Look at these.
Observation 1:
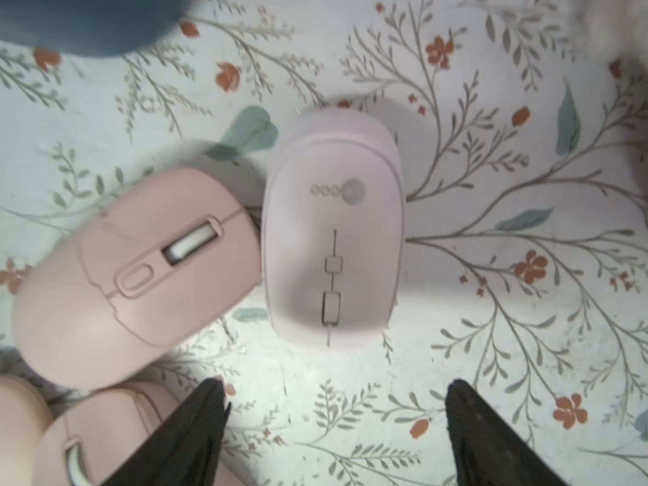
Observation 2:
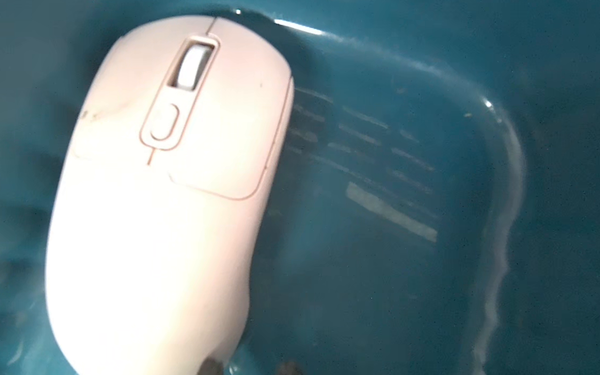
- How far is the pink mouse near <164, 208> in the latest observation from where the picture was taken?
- 0.087m
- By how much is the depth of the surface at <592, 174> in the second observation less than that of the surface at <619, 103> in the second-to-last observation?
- 0.028m
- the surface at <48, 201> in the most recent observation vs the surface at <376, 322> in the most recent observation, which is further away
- the surface at <376, 322> in the most recent observation
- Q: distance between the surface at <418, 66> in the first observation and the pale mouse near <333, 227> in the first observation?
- 0.084m
